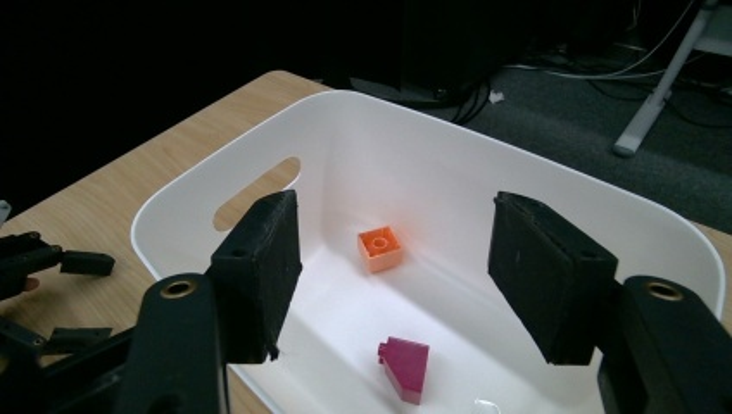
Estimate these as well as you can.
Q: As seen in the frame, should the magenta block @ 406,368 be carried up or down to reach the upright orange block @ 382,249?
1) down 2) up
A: 2
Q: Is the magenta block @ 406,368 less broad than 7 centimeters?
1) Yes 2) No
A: 1
